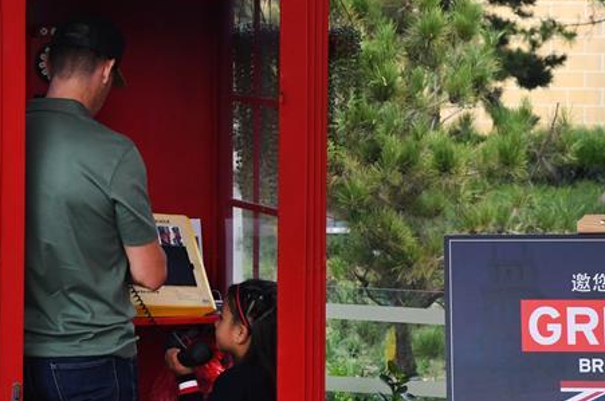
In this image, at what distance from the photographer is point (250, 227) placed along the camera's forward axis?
43.5 ft

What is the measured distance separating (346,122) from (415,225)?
104 cm

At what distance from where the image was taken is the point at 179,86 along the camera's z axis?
13.6 metres

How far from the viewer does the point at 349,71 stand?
39.5 feet

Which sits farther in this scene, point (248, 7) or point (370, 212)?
point (370, 212)

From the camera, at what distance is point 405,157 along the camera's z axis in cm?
2361

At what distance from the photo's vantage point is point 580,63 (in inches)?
2081

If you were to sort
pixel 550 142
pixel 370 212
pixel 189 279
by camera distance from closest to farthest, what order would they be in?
pixel 189 279
pixel 370 212
pixel 550 142

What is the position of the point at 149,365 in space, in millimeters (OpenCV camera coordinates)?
(-551, 594, 13460)

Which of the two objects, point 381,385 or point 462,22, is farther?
point 462,22

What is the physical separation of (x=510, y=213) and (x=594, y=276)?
1269 centimetres

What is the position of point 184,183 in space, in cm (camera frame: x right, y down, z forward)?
(-43, -6, 1363)

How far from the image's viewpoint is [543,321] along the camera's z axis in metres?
11.2

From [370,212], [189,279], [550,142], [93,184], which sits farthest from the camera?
[550,142]

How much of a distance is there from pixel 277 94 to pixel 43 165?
1.46 metres

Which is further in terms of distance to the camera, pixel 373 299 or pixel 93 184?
pixel 373 299

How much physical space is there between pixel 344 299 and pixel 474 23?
10212 millimetres

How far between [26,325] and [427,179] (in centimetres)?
1272

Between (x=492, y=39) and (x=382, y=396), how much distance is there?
40.9 feet

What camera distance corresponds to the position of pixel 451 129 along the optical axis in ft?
83.4

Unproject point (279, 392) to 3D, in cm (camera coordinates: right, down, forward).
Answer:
(-7, 59, 1143)

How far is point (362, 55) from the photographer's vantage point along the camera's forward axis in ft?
76.7

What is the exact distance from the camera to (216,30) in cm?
1353
